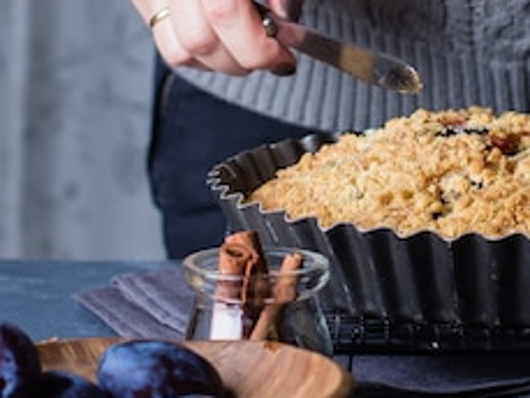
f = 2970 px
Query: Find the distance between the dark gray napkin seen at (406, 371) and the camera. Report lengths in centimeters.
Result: Approximately 121.9 centimeters.
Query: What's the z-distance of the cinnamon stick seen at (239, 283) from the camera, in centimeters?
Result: Approximately 109.3 centimeters.
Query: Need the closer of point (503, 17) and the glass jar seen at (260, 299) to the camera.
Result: The glass jar seen at (260, 299).
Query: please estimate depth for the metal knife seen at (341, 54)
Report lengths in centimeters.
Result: Approximately 136.0 centimeters.
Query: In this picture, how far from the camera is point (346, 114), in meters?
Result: Approximately 1.523 meters.
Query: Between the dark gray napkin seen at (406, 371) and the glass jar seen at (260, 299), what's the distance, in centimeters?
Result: Approximately 14.6 centimeters.
